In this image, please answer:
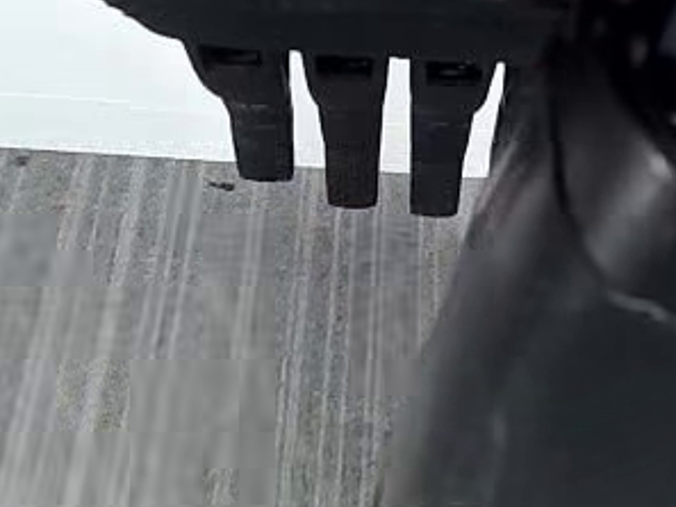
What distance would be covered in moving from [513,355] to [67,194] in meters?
0.75

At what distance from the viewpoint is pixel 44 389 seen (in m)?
0.67

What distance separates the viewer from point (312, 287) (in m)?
0.69

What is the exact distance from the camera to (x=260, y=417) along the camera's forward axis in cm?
64.7

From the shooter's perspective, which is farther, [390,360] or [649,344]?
[390,360]

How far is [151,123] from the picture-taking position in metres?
0.71

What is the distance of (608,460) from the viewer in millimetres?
60

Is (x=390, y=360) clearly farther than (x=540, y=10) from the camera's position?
Yes

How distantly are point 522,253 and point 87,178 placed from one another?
2.478ft

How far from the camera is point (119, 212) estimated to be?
737mm

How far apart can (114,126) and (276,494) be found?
383mm

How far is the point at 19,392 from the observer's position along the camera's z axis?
67.3 centimetres

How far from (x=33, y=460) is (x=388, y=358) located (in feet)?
1.02

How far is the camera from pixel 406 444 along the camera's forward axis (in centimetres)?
7.7

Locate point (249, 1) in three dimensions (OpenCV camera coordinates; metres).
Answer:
(-0.009, -0.026, 0.072)

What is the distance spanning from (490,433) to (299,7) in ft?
0.15

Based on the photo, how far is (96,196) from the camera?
746mm

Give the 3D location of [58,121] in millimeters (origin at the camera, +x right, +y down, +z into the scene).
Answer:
(-270, -131, 720)

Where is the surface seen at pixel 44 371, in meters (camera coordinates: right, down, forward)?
(-0.259, 0.104, 0.679)

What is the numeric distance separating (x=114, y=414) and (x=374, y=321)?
0.24 m

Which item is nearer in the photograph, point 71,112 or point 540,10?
point 540,10
